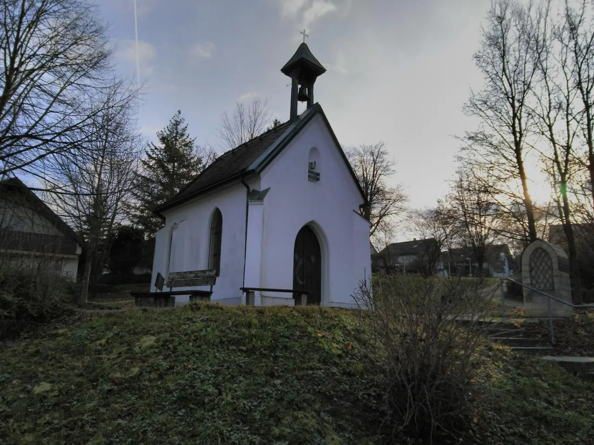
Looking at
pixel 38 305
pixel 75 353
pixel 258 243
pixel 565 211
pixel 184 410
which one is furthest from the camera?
pixel 565 211

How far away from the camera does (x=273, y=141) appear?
1509 centimetres

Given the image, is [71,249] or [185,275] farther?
[71,249]

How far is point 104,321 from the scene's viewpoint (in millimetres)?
7988

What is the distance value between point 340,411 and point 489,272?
140ft

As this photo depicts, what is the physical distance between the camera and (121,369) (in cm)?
586

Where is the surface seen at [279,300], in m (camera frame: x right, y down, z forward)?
(-0.53, 2.38, 12.47)

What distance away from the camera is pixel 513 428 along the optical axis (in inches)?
222

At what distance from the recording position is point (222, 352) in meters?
6.39

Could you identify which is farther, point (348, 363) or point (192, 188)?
point (192, 188)

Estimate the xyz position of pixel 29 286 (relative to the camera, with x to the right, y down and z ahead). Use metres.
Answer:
(-5.59, 1.35, 8.52)

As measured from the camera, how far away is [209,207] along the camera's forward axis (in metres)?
15.9

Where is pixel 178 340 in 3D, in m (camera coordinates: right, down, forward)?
(-1.94, 1.94, 6.67)

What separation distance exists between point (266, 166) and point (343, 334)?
22.6ft

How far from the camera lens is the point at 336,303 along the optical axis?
14000mm

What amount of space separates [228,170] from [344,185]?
4594 millimetres

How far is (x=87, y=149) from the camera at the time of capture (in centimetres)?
1121

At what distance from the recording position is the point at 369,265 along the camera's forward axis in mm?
15445

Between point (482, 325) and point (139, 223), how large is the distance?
3209 centimetres

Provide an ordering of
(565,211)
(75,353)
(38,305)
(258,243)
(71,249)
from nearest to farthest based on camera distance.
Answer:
1. (75,353)
2. (38,305)
3. (258,243)
4. (565,211)
5. (71,249)

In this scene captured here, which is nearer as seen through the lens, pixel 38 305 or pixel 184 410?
pixel 184 410

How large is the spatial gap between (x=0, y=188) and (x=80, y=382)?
348 inches

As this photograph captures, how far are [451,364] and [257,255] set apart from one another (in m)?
8.08
